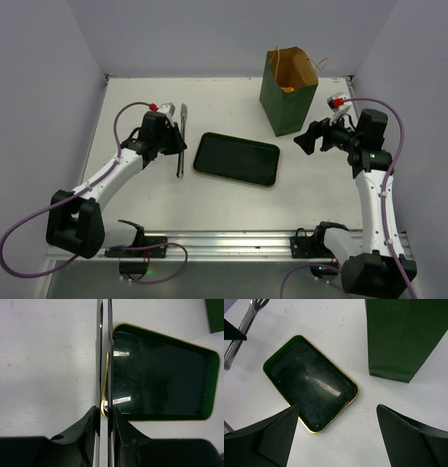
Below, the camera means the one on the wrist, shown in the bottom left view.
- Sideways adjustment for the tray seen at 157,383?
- 4.2 in right.
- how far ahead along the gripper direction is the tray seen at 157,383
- Approximately 5.0 in.
